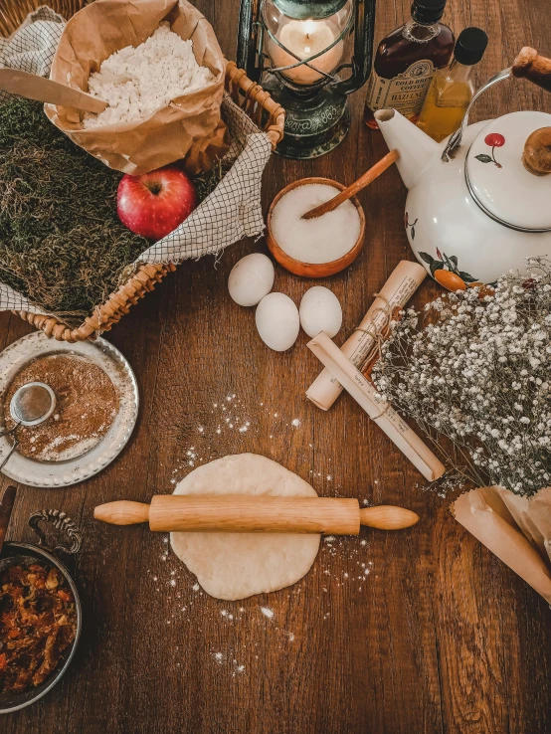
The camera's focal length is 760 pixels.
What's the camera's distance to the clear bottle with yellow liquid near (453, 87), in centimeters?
76.0 centimeters.
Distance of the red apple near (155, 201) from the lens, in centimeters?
70.6 centimeters.
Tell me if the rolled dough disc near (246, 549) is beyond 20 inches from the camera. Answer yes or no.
Yes.
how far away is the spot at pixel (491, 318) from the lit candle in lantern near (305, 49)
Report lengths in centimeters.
31.5 centimeters.
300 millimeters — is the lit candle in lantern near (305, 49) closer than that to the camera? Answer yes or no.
No.
